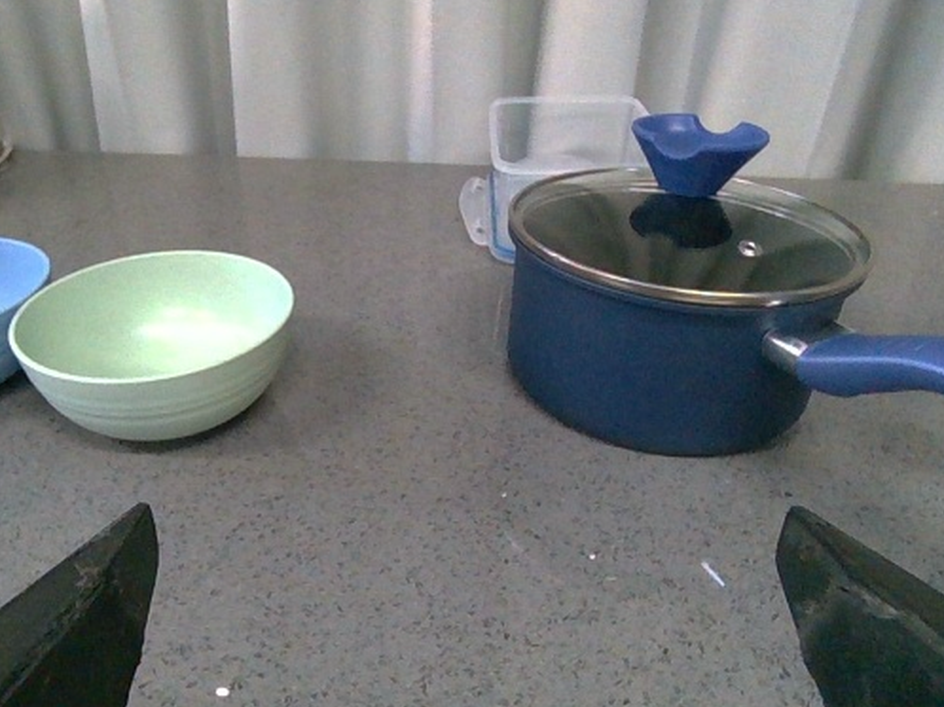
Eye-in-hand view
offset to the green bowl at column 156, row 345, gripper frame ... left by 5.6 in, then down by 5.6 in, then forward by 11.8 in
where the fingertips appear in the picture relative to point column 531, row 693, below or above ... above
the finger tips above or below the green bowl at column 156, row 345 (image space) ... below
